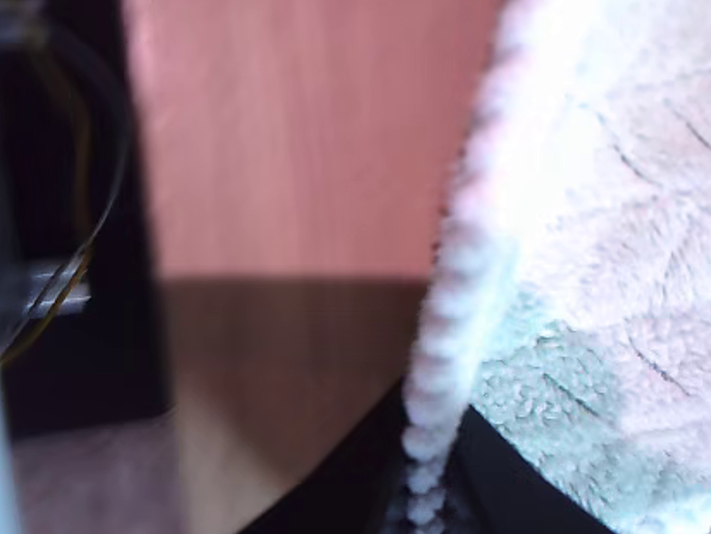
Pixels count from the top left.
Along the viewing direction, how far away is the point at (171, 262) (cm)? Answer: I'd say 13.1 centimeters.
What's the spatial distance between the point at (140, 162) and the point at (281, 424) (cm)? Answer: Around 5.0 centimeters.
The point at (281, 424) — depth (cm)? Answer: That's 13.6 centimeters.
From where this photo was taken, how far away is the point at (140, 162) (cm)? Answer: About 12.9 centimeters.
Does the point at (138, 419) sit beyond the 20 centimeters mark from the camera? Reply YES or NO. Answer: NO.
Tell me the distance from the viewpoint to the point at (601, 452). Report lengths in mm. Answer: It's about 147 millimeters away.
